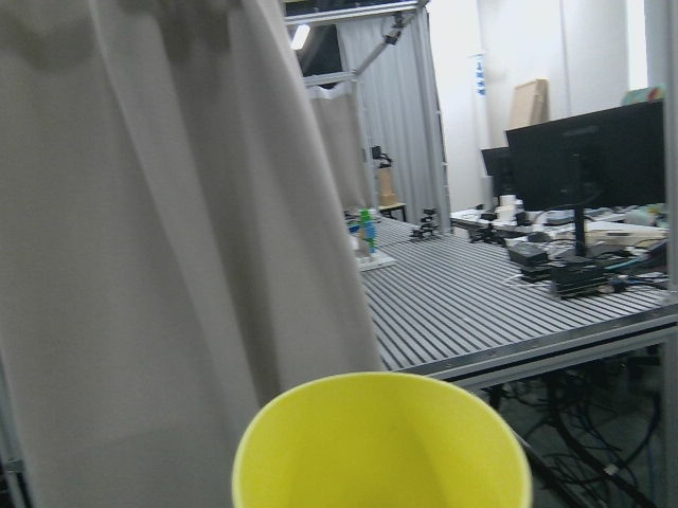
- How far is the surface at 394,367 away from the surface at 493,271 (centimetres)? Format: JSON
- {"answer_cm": 57.8}
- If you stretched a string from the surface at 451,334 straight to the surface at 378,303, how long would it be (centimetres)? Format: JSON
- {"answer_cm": 29.9}
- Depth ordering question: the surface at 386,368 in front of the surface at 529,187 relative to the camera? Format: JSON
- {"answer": true}
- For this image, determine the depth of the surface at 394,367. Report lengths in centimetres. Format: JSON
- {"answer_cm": 85.5}
